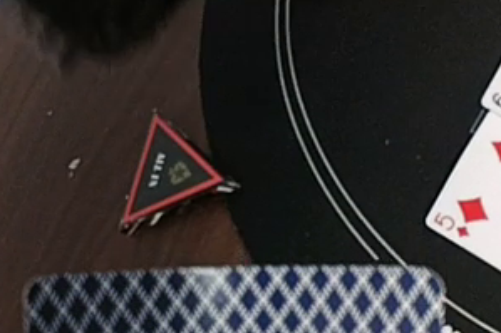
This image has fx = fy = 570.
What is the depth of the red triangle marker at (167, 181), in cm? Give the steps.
Real size ≈ 5.7 cm
Endpoints: (122, 229), (197, 150)
Apparent size = √((197 − 122)² + (229 − 150)²) = 109 px
Distance from the camera = focal length × real size ÷ apparent size = 570 × 5.7 ÷ 109 = 29.8 cm
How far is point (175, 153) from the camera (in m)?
0.285
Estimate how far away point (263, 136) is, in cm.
27.7
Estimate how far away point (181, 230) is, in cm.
28.5
